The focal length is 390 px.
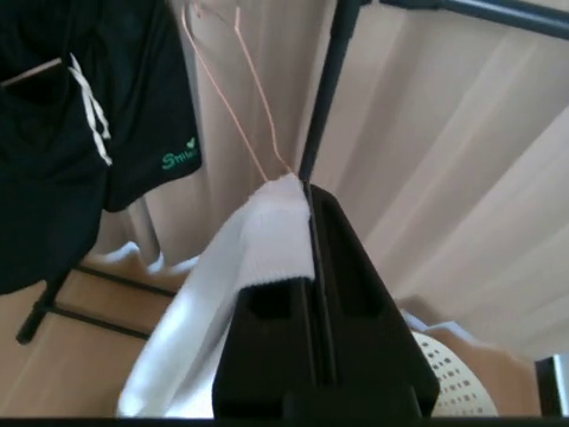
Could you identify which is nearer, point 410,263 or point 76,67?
point 76,67

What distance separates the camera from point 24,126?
50.2cm

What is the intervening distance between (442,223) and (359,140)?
32.5 centimetres

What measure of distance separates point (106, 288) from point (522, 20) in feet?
4.581

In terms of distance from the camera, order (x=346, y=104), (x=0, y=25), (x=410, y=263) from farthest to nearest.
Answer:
(x=410, y=263)
(x=346, y=104)
(x=0, y=25)

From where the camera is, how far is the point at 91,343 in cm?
125.8

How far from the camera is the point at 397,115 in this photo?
70.2 cm

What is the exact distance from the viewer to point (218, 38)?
0.635 m

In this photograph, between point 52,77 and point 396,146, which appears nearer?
point 52,77

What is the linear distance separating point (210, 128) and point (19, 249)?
41.6 cm

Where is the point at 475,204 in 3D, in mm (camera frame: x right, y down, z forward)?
(415, -19, 854)

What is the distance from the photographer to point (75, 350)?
1.240 m

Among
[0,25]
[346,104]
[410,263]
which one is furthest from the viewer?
[410,263]

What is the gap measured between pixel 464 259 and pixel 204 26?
855 mm

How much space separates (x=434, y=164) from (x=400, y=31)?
297 millimetres

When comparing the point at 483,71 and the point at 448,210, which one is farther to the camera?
the point at 448,210

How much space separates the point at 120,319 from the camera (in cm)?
130.9

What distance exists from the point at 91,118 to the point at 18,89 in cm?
9.6

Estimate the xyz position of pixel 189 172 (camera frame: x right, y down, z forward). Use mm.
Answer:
(-215, -92, 863)

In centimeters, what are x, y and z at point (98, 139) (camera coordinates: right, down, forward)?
(-29.1, -11.6, 59.5)

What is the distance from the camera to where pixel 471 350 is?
145.6 cm

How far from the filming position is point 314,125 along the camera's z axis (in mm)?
449

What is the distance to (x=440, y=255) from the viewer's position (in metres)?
1.066
